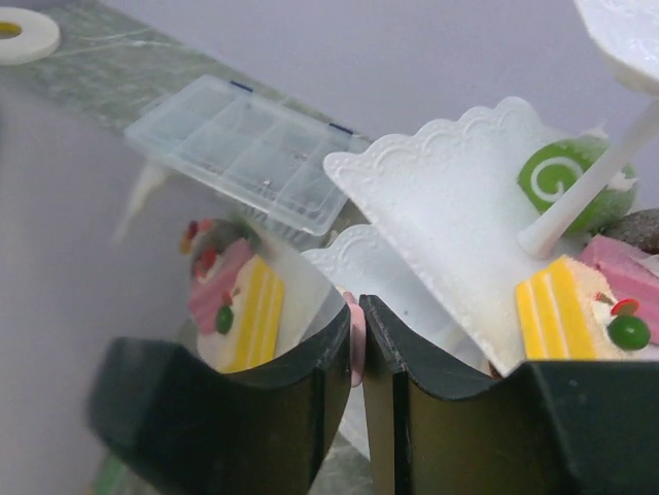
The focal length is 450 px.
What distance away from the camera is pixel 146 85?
20.16 inches

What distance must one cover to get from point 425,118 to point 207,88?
0.772 ft

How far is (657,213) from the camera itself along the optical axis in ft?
0.80

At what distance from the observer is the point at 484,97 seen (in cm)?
44.7

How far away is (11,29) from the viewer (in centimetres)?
52.2

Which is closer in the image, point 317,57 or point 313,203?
point 313,203

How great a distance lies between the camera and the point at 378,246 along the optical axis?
40.4 centimetres

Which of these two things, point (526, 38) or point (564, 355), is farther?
point (526, 38)

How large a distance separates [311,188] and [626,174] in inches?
9.09

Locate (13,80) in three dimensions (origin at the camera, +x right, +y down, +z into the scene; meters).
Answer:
(-0.339, -0.179, 0.466)

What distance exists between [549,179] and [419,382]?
245 mm

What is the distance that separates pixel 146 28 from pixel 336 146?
0.36 meters

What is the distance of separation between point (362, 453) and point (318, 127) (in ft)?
1.00

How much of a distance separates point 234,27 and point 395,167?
15.27 inches

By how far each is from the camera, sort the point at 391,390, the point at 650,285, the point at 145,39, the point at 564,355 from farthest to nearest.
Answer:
the point at 145,39 → the point at 650,285 → the point at 564,355 → the point at 391,390

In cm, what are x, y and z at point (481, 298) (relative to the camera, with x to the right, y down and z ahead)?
(7.7, 2.6, 22.9)

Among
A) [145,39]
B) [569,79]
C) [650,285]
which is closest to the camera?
[650,285]

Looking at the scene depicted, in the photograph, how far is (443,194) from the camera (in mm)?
270

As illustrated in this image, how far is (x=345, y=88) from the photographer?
0.52m

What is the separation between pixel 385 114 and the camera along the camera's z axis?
1.679 feet

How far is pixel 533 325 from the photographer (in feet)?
0.70

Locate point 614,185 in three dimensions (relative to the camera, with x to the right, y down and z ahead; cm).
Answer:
(15.5, -3.4, 24.4)

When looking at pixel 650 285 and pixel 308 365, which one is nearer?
pixel 308 365
